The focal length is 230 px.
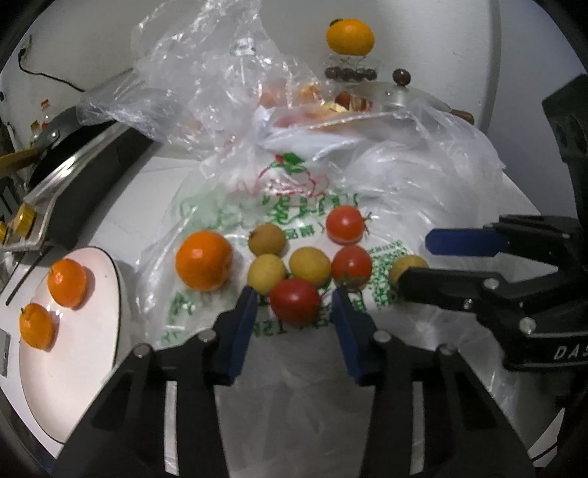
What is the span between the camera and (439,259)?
0.477 ft

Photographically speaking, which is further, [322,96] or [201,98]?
[322,96]

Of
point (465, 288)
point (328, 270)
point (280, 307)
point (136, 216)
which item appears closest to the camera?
point (465, 288)

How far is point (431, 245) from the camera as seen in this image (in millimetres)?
134

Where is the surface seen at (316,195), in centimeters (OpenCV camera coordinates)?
(2.0, -3.5, 18.2)

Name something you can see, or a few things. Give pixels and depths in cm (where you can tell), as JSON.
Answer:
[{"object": "printed bag", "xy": [279, 210], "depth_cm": 19.4}, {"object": "plate", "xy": [84, 368]}]

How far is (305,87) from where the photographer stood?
12.39 inches

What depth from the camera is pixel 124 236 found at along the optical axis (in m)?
0.193

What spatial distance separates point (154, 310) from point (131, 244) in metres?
0.097

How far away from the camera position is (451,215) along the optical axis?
0.511 feet

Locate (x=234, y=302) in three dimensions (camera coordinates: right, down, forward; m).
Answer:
(-0.038, 0.042, 0.138)

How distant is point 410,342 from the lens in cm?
11.0

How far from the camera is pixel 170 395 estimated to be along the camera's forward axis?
0.305 ft

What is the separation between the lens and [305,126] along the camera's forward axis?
16.2 cm

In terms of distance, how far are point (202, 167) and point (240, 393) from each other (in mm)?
165

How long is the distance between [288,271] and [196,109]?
22.7cm

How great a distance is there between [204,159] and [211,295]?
20.8 cm

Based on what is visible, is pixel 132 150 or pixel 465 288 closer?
pixel 465 288
